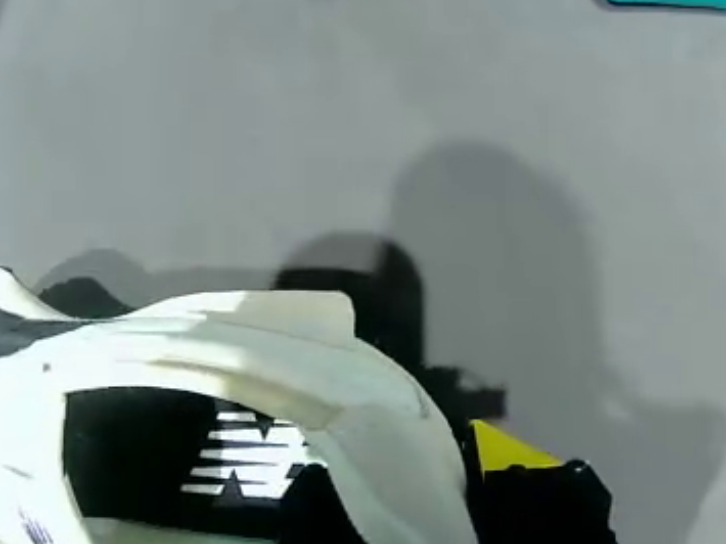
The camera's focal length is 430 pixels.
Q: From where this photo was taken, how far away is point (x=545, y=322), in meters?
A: 0.198 m.
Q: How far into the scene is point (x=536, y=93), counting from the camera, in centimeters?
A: 20.0 cm.
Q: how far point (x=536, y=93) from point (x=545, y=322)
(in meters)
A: 0.120 m.
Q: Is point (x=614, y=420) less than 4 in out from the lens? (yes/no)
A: No.
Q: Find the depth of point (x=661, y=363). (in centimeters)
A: 19.2 cm.
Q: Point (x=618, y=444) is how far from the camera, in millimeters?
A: 193 mm.
